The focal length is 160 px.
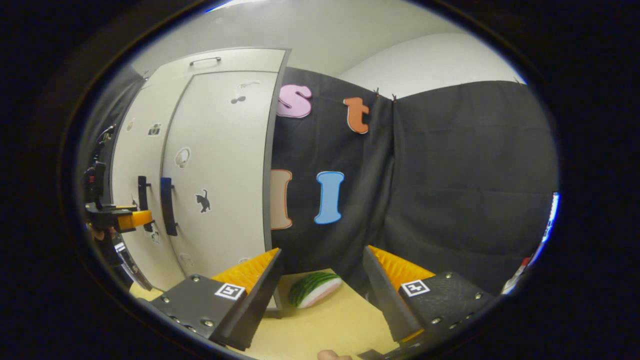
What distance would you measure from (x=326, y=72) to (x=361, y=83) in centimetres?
73.0

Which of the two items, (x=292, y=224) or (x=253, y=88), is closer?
(x=253, y=88)

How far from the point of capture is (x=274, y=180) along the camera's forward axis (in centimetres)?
71.7

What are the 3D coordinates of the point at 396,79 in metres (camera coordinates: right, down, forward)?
(0.654, -1.028, 0.992)

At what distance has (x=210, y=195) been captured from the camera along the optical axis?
28.2 cm

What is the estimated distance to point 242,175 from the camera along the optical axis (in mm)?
310

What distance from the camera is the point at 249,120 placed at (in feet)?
1.006

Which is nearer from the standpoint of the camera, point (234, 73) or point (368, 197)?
point (234, 73)

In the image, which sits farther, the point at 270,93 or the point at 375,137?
the point at 375,137

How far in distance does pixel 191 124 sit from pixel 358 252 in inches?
44.71

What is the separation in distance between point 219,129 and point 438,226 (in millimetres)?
1001

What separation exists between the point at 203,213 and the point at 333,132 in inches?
27.88

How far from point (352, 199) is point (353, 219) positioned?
0.139 m

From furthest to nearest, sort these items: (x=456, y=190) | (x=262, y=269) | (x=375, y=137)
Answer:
(x=375, y=137) > (x=456, y=190) > (x=262, y=269)

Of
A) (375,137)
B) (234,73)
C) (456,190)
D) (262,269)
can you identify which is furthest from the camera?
(375,137)

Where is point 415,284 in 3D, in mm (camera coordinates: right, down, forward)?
(57, 68, 65)

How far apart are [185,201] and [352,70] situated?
2197 mm

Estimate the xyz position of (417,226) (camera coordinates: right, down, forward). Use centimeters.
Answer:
(55.3, 27.7, 77.0)

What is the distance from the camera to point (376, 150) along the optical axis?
2.908 feet

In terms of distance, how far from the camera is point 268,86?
0.315m

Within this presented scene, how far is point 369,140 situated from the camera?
0.870 meters

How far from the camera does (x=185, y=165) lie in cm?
25.1

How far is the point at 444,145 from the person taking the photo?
24.83 inches
